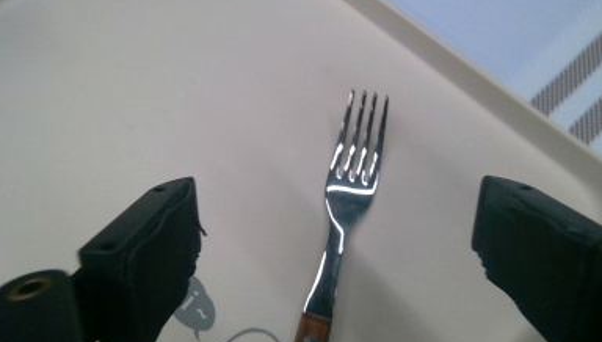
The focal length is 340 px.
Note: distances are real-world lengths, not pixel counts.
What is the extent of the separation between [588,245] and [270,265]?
12.6 centimetres

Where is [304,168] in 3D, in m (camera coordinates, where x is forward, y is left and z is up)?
(0.177, -0.002, 0.001)

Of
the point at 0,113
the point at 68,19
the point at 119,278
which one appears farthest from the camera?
the point at 68,19

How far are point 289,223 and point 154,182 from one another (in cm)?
7.7

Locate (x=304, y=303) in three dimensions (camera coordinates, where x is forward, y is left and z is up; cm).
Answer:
(15.5, -0.2, -6.0)

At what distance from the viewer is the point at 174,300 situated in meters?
0.079

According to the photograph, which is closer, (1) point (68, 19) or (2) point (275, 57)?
(2) point (275, 57)

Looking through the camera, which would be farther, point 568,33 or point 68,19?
point 68,19

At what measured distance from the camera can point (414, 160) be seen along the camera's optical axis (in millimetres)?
171

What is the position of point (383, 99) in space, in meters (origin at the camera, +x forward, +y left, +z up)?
(0.185, -0.045, 0.039)

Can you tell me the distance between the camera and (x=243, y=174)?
180 millimetres

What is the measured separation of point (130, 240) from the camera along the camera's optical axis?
6.5 centimetres

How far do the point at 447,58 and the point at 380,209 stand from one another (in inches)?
3.47

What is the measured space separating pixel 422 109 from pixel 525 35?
0.261 ft

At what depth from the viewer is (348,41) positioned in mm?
201

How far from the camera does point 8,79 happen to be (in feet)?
0.729

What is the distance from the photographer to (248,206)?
0.174 metres

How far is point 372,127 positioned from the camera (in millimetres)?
181

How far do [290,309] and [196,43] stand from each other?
0.548 ft

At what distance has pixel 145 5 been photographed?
232 mm

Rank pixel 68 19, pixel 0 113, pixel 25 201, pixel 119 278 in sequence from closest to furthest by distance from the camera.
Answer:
pixel 119 278
pixel 25 201
pixel 0 113
pixel 68 19

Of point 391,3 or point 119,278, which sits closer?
point 119,278
